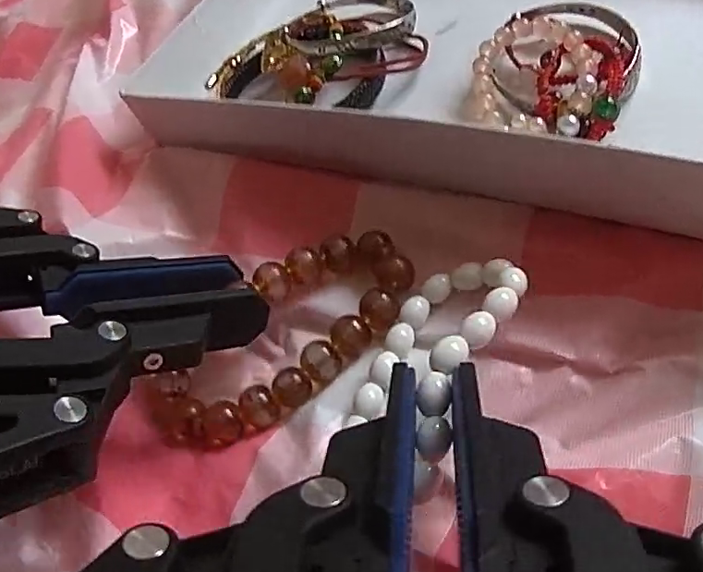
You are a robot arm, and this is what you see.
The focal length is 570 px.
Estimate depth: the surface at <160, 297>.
Approximately 14.3 cm

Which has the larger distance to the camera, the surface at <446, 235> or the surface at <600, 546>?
The surface at <446, 235>

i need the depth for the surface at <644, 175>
Approximately 13.2 cm

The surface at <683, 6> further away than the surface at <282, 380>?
Yes

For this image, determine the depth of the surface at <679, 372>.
Approximately 12.5 cm

